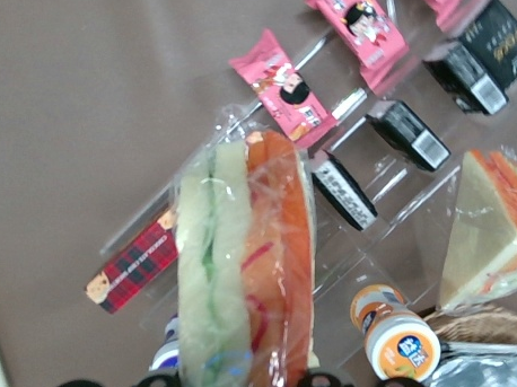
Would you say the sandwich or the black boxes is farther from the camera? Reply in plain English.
The black boxes are further.
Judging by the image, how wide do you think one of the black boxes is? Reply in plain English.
Just about 34mm.
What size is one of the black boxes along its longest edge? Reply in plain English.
Roughly 83mm.
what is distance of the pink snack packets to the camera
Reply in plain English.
Close to 438mm.
